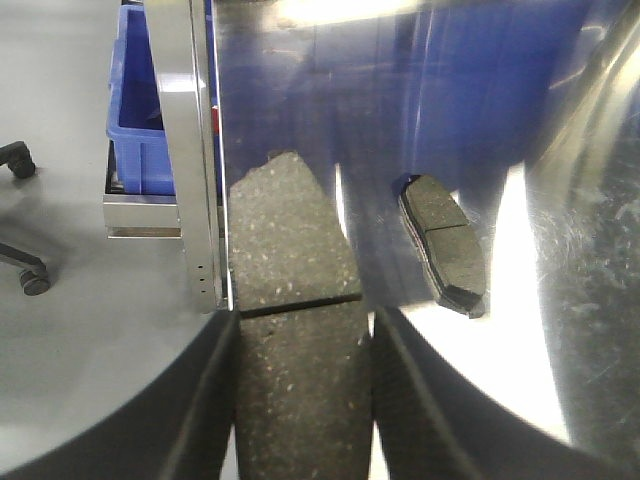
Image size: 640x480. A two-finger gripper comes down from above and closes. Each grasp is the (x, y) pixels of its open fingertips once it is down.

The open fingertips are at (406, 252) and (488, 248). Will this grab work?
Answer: Yes

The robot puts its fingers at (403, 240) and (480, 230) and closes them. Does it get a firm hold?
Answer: Yes

